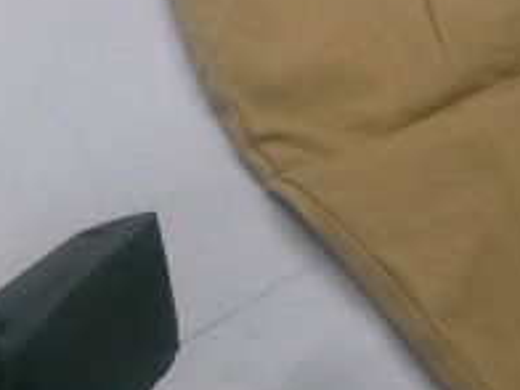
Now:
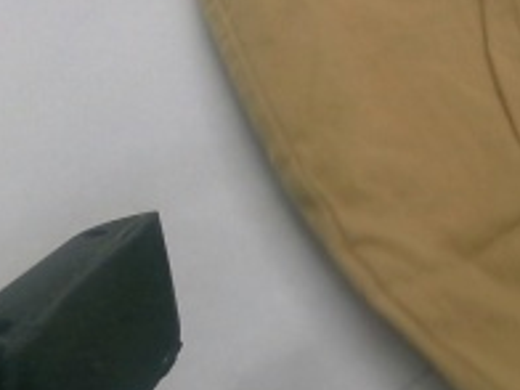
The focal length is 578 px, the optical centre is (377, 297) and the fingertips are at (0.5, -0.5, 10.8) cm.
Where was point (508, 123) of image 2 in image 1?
[432, 27]
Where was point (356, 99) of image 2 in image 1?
[283, 15]
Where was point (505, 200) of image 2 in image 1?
[421, 91]
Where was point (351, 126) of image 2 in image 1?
[277, 33]
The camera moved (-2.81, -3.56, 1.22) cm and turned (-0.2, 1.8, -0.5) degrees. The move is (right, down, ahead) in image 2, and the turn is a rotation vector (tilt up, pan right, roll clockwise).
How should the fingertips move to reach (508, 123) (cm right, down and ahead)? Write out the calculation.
In image 1: (432, 27)
Lens distortion: small
Without the rotation = (432, 27) rotated by (0.2, -1.8, 0.5) degrees = (416, 26)
Shift in y = 26 - 123 = -97 px
Pixels from centre = 26 - 297 = -271 px
Depth = (focal length × move down - pixels from centre × move ahead) / shift = (578 × (-3.56) - (-271) × 1.22) / (-97) = (-2057.68 - (-330.62)) / (-97) = -1727.06 / (-97) = 17.8 cm
Right of the camera = (x - centre x) × depth / focal length = (508 - 377) × 17.8 / 578 = 4.0 cm
Down from the camera = (y - centre y) × depth / focal length = (123 - 297) × 17.8 / 578 = -5.4 cm
From the fingertips = (right, down, depth) - fingertips = (4.0, -5.4, 17.8) - (0.5, -0.5, 10.8) = (3.5, -4.9, 7.0) cm
Would closing now pinch that exact spot? no
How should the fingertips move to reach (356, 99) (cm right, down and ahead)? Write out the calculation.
In image 1: (283, 15)
Lens distortion: small
Without the rotation = (283, 15) rotated by (0.2, -1.8, 0.5) degrees = (267, 10)
Shift in x = 267 - 356 = -89 px
Pixels from centre = 267 - 377 = -110 px
Depth = (focal length × move right - pixels from centre × move ahead) / shift = (578 × (-2.81) - (-110) × 1.22) / (-89) = (-1624.18 - (-134.2)) / (-89) = -1489.98 / (-89) = 16.7 cm
Right of the camera = (x - centre x) × depth / focal length = (356 - 377) × 16.7 / 578 = -0.6 cm
Down from the camera = (y - centre y) × depth / focal length = (99 - 297) × 16.7 / 578 = -5.7 cm
From the fingertips = (right, down, depth) - fingertips = (-0.6, -5.7, 16.7) - (0.5, -0.5, 10.8) = (-1.1, -5.2, 5.9) cm
Would closing now pinch that exact spot? no
